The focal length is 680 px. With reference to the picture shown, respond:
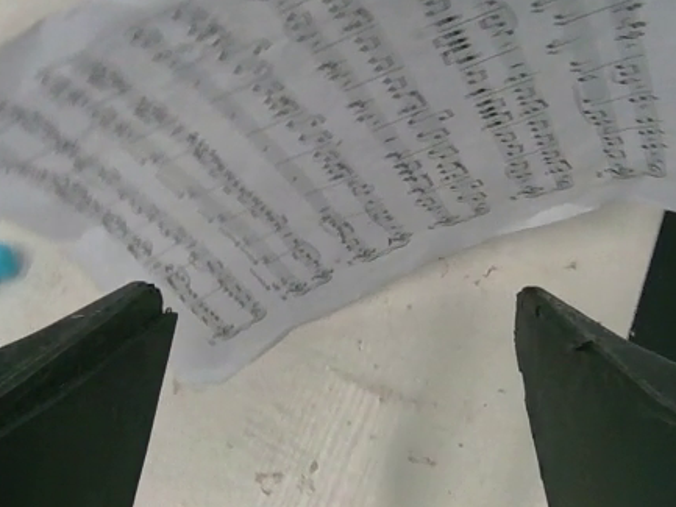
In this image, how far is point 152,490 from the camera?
14.23 inches

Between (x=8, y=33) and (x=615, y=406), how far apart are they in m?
0.498

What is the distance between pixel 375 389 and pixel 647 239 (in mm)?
167

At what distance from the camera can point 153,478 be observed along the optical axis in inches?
14.31

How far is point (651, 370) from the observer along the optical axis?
0.094m

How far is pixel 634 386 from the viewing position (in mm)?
88

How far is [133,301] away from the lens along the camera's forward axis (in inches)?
5.17

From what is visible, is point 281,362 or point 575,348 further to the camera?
point 281,362

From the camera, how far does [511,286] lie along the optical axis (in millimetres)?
364

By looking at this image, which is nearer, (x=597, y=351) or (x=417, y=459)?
(x=597, y=351)

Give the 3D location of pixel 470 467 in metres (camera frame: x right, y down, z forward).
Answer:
(0.067, 0.107, 0.340)

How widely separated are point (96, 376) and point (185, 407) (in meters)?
0.271

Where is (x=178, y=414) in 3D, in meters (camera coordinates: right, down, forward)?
(-0.086, 0.086, 0.371)

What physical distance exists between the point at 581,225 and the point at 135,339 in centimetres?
29.5

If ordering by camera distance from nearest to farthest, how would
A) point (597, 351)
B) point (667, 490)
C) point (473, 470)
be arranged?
point (667, 490) < point (597, 351) < point (473, 470)

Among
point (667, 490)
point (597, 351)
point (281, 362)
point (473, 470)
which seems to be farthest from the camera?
point (281, 362)

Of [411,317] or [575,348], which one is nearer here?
[575,348]

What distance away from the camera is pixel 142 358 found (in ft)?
0.442

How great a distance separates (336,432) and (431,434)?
0.049 meters

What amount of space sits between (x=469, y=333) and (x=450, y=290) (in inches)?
0.97

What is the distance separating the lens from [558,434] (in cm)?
11.7

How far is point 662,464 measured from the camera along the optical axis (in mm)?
75

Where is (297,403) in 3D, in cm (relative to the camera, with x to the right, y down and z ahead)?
(-2.1, 7.9, 36.3)
